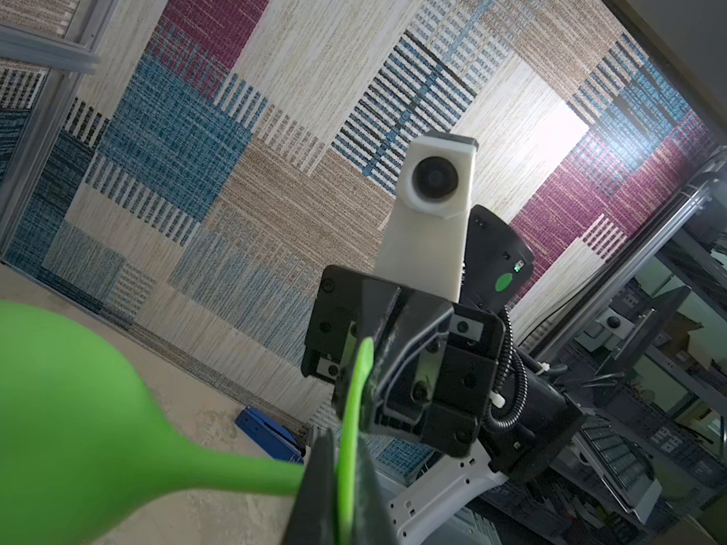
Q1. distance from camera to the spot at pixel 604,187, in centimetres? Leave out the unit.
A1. 71.9

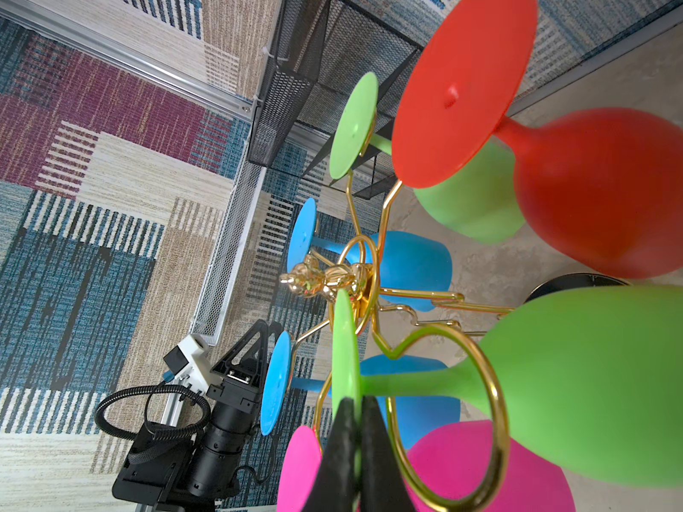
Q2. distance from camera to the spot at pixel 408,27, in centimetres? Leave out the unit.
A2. 42.8

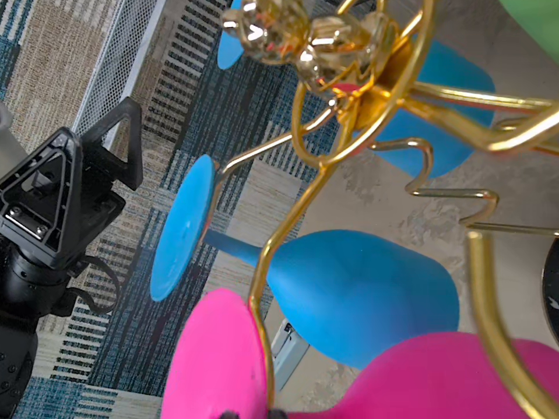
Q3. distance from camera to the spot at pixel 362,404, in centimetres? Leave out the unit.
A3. 13.6

